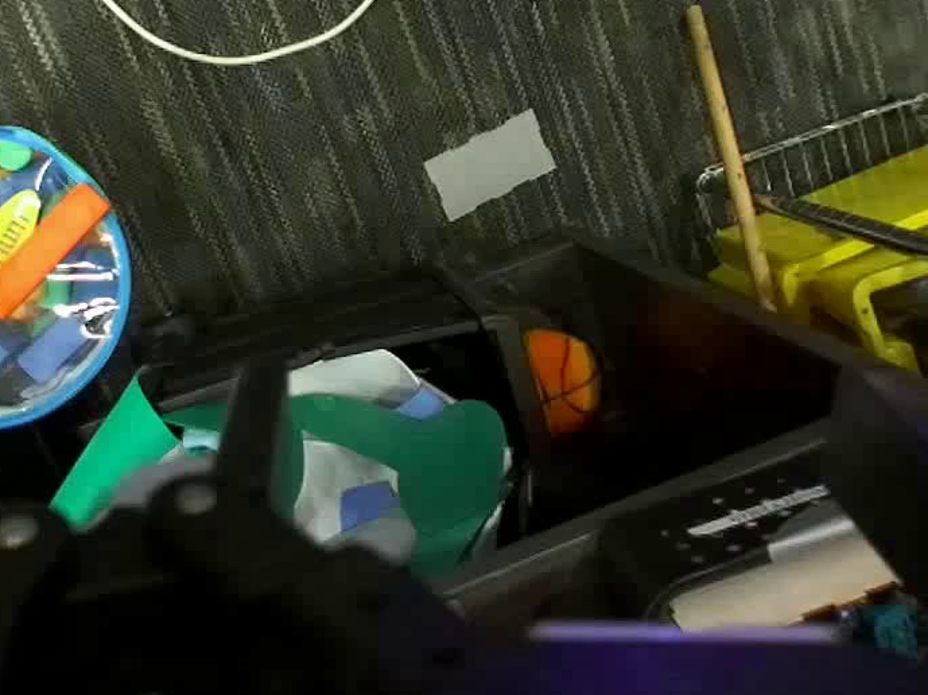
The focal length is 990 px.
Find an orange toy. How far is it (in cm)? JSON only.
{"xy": [560, 357], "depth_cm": 125.1}
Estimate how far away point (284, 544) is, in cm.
10.4
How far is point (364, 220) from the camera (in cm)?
145.4
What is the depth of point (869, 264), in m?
1.122
